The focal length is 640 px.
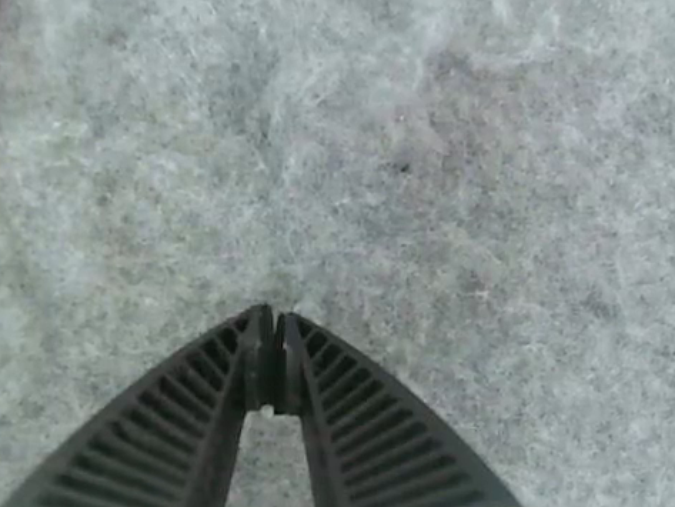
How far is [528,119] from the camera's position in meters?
0.166

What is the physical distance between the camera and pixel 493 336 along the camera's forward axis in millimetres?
159

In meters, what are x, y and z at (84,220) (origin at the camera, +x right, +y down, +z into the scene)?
(-0.053, -0.007, 0.133)

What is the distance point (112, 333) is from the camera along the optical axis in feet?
0.437

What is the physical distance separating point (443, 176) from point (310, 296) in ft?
0.146

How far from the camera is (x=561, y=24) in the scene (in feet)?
0.558

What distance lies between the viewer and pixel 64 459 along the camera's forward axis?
0.286 ft

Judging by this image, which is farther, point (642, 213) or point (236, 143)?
point (642, 213)

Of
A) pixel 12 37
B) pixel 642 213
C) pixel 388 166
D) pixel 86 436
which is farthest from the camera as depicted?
pixel 642 213

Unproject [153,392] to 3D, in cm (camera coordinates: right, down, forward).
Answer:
(-2.9, 2.2, 10.2)

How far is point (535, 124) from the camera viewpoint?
166mm

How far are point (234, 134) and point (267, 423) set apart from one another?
2.52 inches

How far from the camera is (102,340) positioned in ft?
0.434

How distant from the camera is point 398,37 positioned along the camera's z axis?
0.514ft

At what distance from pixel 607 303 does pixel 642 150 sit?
0.043m

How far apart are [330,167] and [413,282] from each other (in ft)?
0.110

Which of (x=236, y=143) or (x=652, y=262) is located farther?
(x=652, y=262)

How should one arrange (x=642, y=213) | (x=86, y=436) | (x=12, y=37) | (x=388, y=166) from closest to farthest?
(x=86, y=436) → (x=12, y=37) → (x=388, y=166) → (x=642, y=213)

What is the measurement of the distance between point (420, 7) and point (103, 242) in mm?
95

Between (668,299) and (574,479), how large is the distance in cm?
5.4

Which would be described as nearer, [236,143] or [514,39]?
[236,143]

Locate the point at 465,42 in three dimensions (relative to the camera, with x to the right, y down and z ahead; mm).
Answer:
(32, -53, 162)

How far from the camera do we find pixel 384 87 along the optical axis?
155mm
